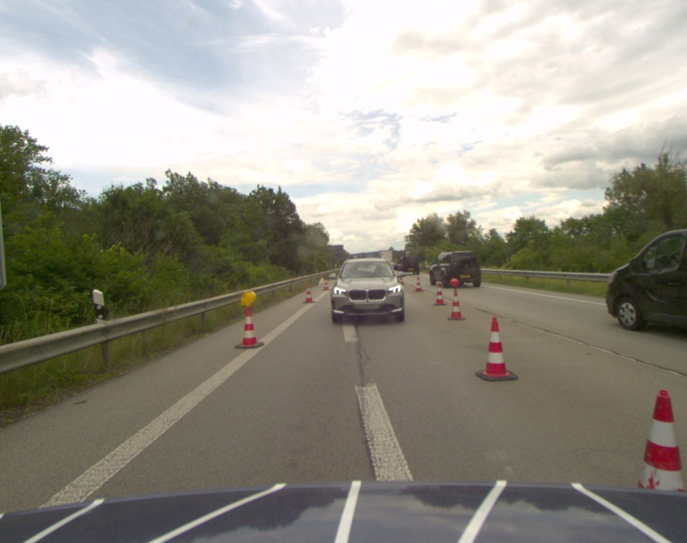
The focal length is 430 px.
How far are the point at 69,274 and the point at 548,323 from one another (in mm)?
12094

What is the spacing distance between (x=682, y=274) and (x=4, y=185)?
11124 mm

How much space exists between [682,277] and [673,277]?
0.17 meters

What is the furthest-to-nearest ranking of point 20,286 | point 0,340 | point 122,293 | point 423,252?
point 423,252
point 122,293
point 20,286
point 0,340

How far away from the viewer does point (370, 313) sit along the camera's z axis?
1012 cm

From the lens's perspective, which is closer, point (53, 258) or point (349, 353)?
point (349, 353)

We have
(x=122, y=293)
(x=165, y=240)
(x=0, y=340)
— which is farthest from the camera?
(x=165, y=240)

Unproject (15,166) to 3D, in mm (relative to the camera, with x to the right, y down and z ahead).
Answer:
(-5595, -1811, 7543)

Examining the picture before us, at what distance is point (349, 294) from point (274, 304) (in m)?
7.49

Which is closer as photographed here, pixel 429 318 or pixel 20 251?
pixel 20 251

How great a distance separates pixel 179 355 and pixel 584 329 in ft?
27.8

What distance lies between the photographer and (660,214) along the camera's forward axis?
3501 centimetres

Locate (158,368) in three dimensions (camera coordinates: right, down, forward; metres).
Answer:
(-3.07, 1.61, 7.28)

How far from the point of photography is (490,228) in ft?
228

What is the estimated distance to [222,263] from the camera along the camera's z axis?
63.7 feet

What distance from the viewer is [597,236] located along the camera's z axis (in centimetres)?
3767

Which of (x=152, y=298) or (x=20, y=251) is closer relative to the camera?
(x=20, y=251)

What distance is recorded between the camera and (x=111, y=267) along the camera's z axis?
38.1 ft

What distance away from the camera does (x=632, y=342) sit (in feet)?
25.3

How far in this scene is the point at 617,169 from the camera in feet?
126

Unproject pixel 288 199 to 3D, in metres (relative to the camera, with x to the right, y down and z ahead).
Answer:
(-5.09, -6.84, 40.74)

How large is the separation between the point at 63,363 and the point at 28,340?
2.34 meters

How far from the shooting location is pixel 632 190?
37079 mm
